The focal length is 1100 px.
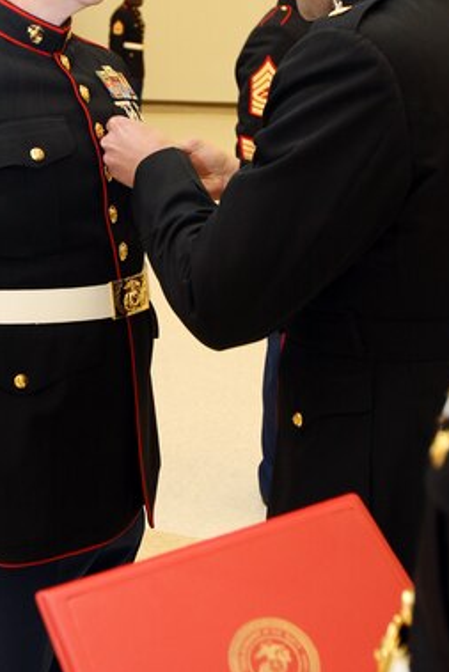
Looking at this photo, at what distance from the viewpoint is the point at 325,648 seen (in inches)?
41.4

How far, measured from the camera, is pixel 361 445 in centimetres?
169

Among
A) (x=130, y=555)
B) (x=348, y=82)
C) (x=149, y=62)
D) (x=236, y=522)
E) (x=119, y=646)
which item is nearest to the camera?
(x=119, y=646)

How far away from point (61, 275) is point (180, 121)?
1345 centimetres

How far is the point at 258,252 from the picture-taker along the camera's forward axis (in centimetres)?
145

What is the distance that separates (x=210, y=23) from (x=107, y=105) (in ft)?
49.4

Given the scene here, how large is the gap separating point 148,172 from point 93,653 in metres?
0.87

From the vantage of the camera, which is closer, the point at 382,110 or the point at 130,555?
the point at 382,110

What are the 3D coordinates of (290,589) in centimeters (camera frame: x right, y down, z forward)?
(6, 24, 107)

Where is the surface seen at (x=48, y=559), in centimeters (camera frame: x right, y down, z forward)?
(-28, 35, 176)

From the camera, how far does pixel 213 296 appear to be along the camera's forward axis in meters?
1.49

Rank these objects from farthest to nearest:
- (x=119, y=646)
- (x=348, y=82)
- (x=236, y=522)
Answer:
(x=236, y=522) > (x=348, y=82) > (x=119, y=646)

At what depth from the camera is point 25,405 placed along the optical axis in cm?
171

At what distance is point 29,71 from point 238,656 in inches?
41.5

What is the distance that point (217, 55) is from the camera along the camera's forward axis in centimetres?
1637

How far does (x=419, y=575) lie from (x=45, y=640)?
45.7 inches

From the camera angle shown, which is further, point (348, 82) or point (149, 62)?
point (149, 62)

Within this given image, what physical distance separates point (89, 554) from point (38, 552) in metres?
0.14

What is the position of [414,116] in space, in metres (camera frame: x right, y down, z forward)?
(0.26, -0.30, 1.49)

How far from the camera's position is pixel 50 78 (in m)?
1.74

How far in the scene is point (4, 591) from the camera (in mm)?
1776

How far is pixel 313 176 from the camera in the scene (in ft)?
4.74

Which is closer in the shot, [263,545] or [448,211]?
[263,545]
